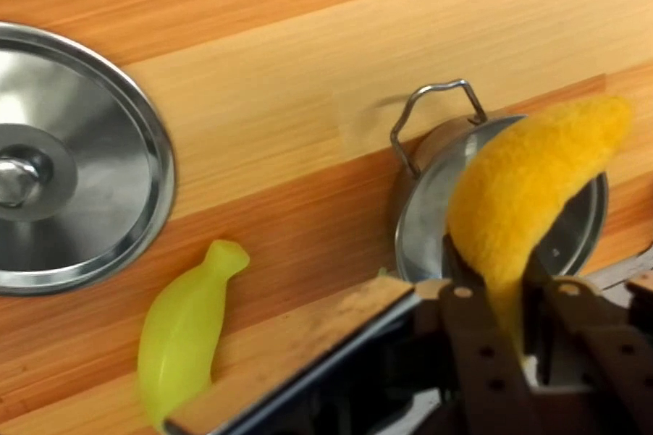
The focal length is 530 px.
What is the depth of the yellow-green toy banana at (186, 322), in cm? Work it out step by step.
Actual size ≈ 7.8 cm
Edges: (153, 427), (212, 242)
Size in the image = √((212 - 153)² + (427 - 242)²) = 194 px
Distance from the camera = focal length · actual size / size in the image = 530 · 7.8 / 194 = 21.3 cm
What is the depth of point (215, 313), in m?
0.215
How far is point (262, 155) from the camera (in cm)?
21.2
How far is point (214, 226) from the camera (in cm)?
21.9
